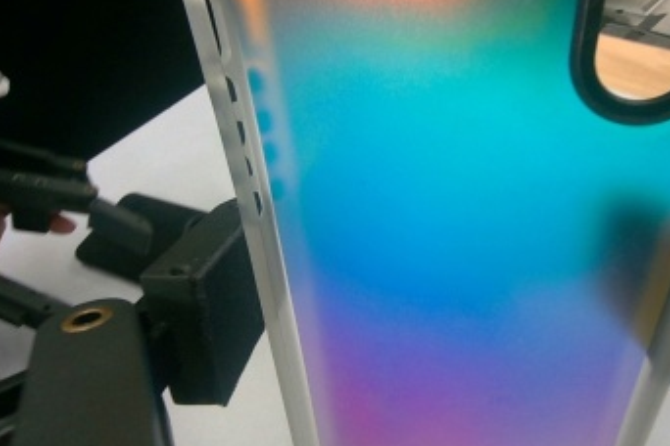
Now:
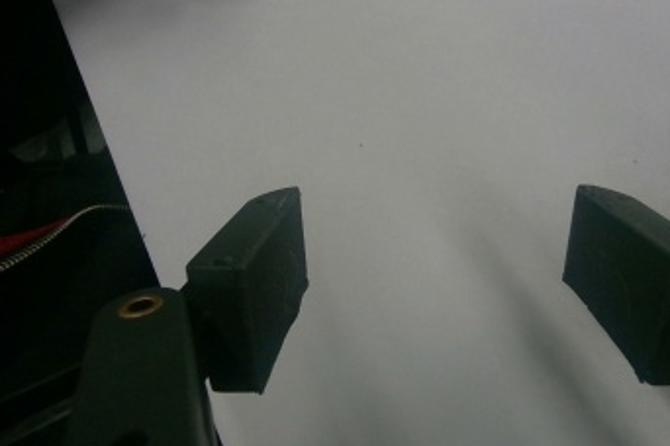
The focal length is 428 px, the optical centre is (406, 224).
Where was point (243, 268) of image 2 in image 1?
on the gripper
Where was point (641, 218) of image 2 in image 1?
on the gripper
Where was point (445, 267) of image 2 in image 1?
out of view
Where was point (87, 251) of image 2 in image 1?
out of view
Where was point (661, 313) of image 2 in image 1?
on the gripper
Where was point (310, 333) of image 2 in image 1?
out of view
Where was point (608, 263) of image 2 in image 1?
on the gripper
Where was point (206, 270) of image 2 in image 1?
on the gripper
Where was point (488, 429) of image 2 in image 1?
out of view
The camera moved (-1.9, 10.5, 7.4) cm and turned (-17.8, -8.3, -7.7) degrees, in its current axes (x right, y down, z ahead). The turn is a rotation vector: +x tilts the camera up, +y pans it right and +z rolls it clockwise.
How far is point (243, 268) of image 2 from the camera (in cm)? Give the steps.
Same point in image 1: it moves with the camera, so can't triangulate
Depth by eye ≈ 7.1 cm
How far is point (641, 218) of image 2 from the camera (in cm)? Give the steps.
Same point in image 1: it moves with the camera, so can't triangulate
Depth by eye ≈ 8.5 cm
